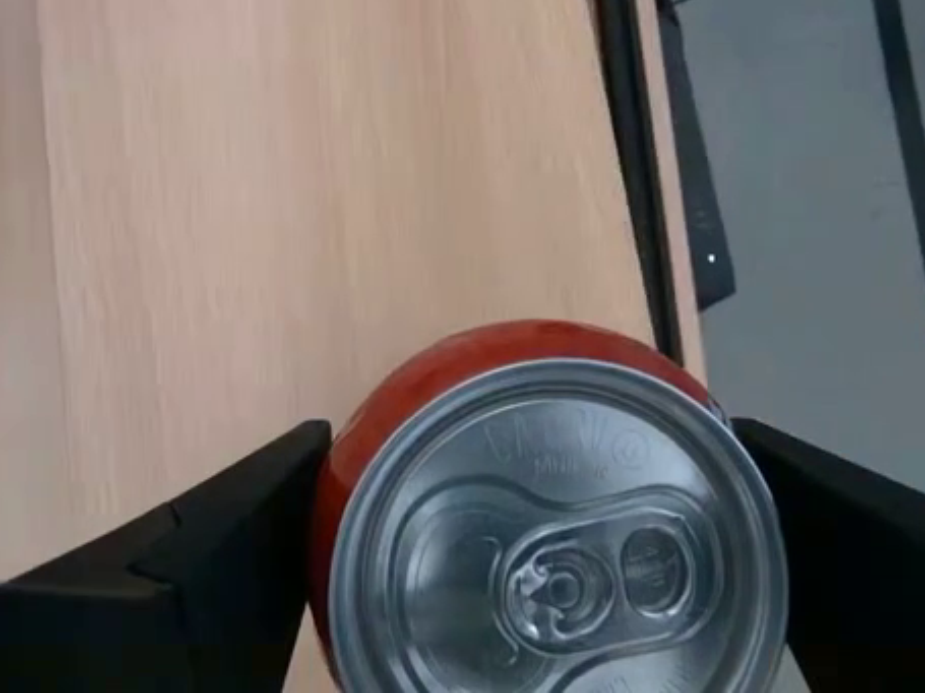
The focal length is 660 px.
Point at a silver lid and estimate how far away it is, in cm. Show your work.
Pixel: (558, 561)
Edges: (340, 526), (777, 526)
Apparent size = 777 − 340 = 437 px
Physical size ≈ 5.2 cm
Depth = focal length × physical size ÷ apparent size = 660 × 5.2 ÷ 437 = 7.9 cm
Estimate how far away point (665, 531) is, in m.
0.078
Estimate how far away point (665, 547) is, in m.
0.078
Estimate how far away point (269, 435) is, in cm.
21.4
